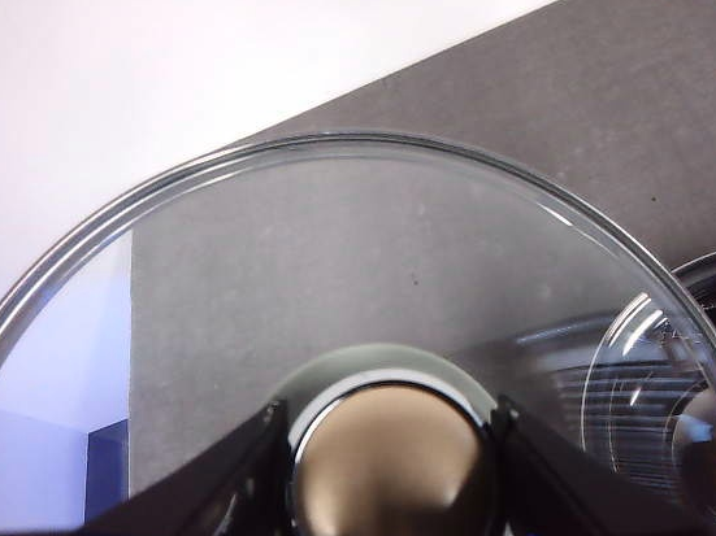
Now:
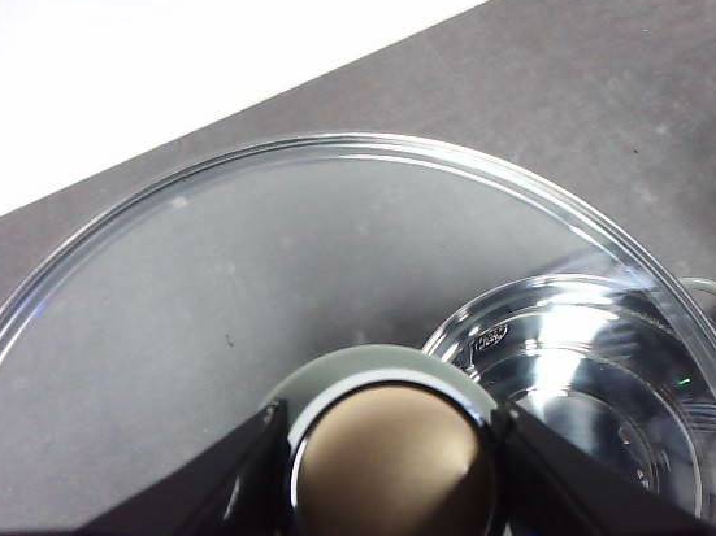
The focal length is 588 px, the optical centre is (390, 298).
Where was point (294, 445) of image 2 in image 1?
moved
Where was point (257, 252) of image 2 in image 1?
[450, 195]
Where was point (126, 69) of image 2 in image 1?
[345, 5]
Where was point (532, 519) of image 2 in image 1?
on the gripper
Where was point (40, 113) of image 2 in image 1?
[266, 48]
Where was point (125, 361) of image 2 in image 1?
[319, 287]
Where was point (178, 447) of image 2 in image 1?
hidden
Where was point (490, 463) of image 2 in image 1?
on the gripper
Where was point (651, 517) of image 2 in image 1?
on the gripper
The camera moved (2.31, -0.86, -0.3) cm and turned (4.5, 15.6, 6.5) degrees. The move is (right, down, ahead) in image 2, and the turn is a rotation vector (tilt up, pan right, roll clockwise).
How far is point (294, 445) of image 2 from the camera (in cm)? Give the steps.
Match in image 1: it moved, so can't triangulate
Depth by eye: about 11.2 cm
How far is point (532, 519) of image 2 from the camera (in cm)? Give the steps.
Match in image 1: it moves with the camera, so can't triangulate
Depth by eye: about 10.3 cm
